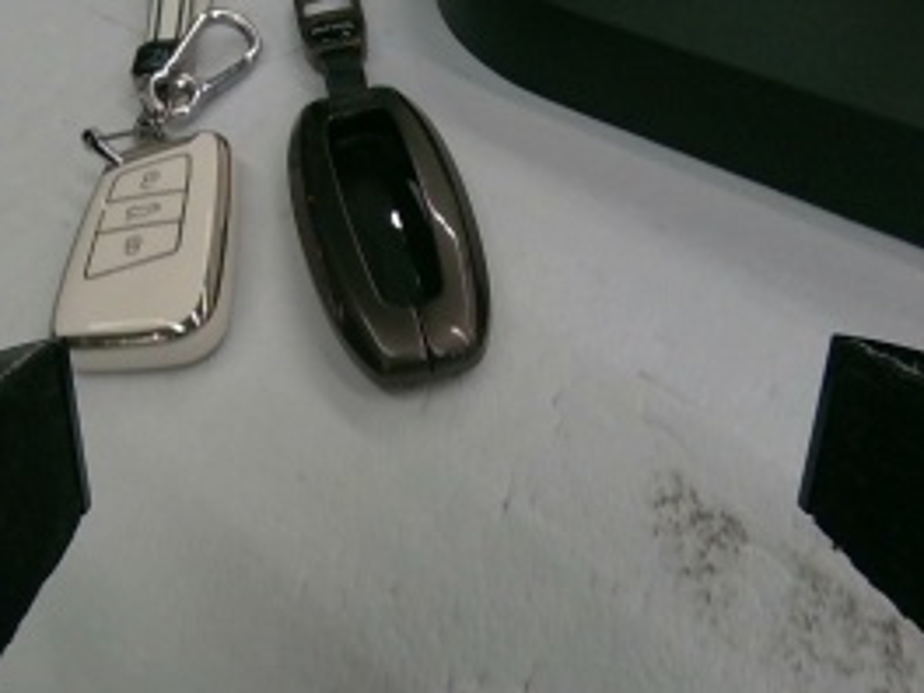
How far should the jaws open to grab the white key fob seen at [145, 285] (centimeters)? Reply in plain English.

Something like 4 centimeters.

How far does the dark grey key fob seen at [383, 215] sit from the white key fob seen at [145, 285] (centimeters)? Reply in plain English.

Somewhere around 6 centimeters.

